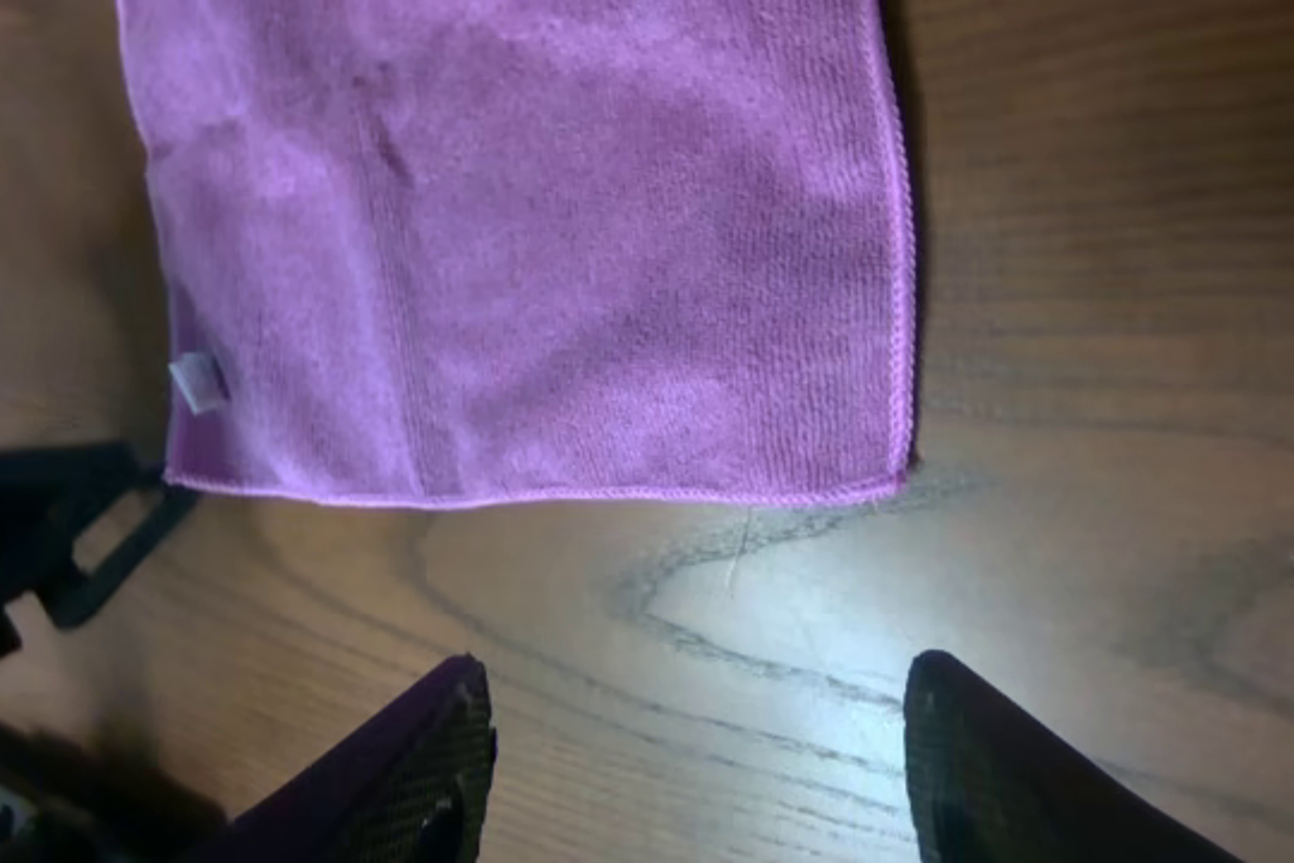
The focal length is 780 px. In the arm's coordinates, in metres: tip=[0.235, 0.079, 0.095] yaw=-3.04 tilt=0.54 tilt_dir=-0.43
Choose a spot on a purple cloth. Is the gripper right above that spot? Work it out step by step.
Purple cloth: pixel (533, 212)
Where the gripper would land: (897, 506)
Gap right in the image ~ -0.109 m
Gap up in the image ~ 0.074 m
Image right, in the arm's axes = (cos(yaw), sin(yaw)) = (cos(-3.04), sin(-3.04)) = (-0.995, -0.101)
Image up, in the arm's axes = (-sin(yaw), cos(yaw)) = (0.101, -0.995)
Move = gap right * image right + gap up * image up = -0.109 * (-0.995, -0.101) + 0.074 * (0.101, -0.995) = (0.116, -0.063) m
Goal = tip + move = (0.235, 0.079) + (0.116, -0.063) = (0.351, 0.016) m
Length of the move = sqrt(0.116**2 + (-0.063)**2) = 0.132 m
Lined up (within 0.02 m)? 0.132 >= 0.02, so no
